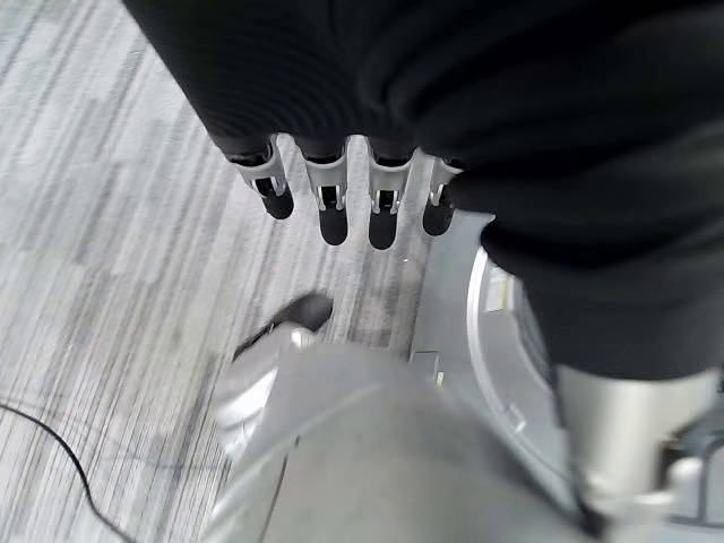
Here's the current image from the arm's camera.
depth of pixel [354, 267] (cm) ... 65.3
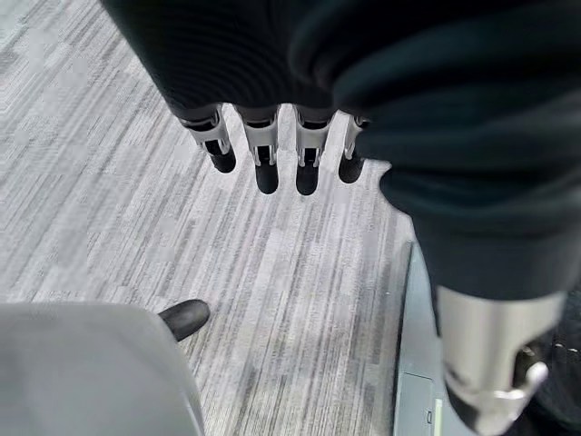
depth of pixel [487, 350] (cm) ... 7.8
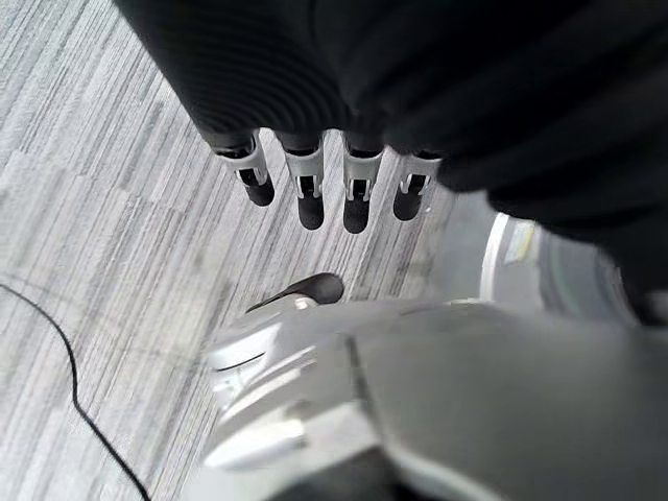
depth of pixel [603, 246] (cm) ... 7.6
